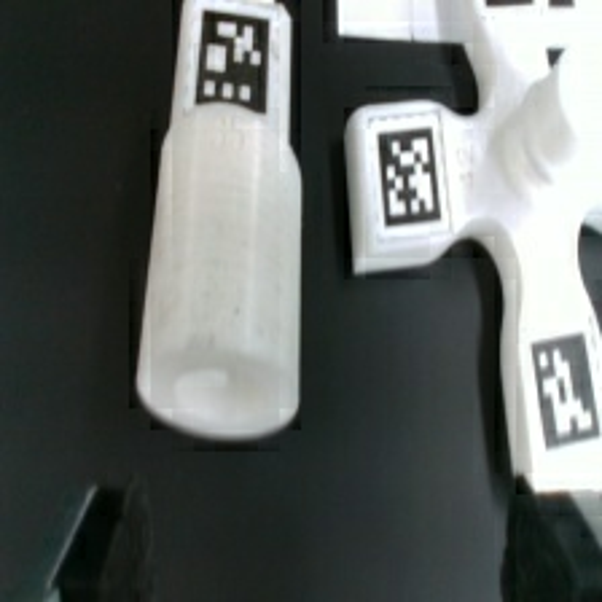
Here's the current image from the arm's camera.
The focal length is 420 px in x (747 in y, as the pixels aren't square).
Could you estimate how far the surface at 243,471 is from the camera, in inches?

Close to 5.5 in.

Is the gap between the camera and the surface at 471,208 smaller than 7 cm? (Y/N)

N

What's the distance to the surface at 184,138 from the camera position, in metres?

Roughly 0.113 m from the viewpoint.

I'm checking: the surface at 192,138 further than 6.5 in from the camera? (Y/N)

N

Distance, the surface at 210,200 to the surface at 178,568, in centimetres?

I get 6.8 cm.

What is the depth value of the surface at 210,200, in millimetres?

About 107 mm.

